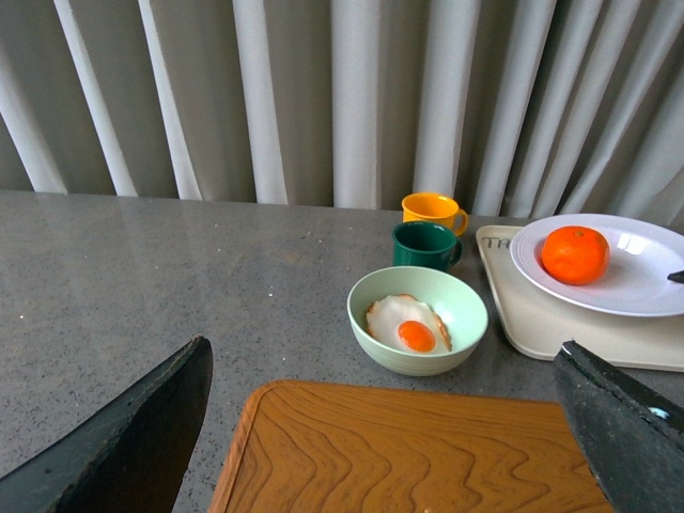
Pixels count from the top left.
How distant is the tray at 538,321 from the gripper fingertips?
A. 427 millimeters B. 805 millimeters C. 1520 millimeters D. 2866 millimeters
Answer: A. 427 millimeters
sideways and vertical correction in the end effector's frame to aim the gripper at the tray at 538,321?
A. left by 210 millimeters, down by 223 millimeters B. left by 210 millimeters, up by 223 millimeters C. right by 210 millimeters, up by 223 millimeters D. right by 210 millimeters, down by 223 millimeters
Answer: D. right by 210 millimeters, down by 223 millimeters
